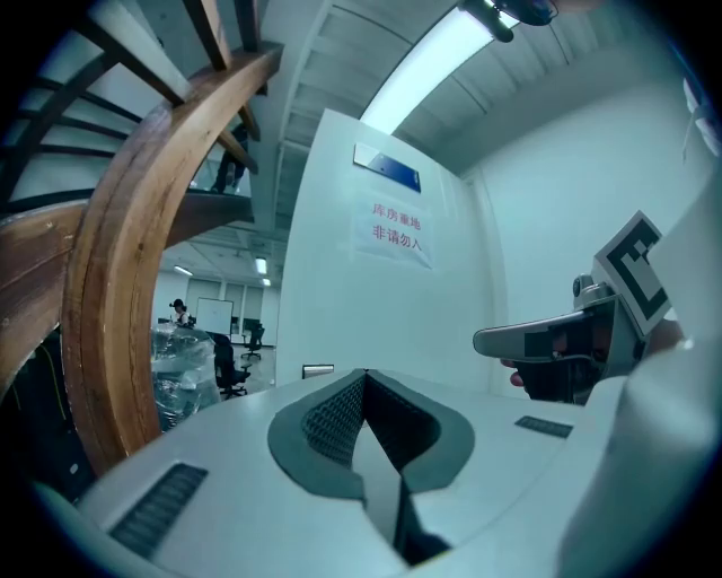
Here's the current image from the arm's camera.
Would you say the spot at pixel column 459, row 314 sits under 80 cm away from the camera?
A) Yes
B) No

A

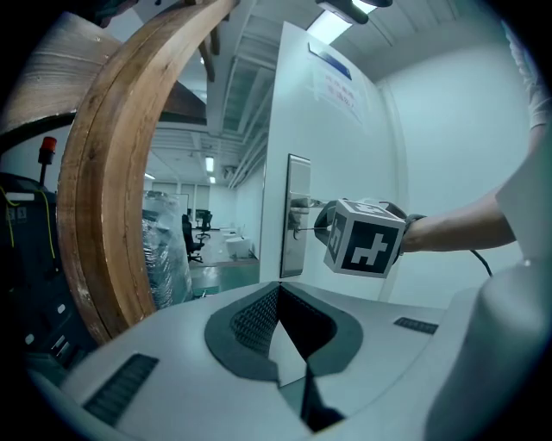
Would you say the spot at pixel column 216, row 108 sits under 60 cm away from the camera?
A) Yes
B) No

B

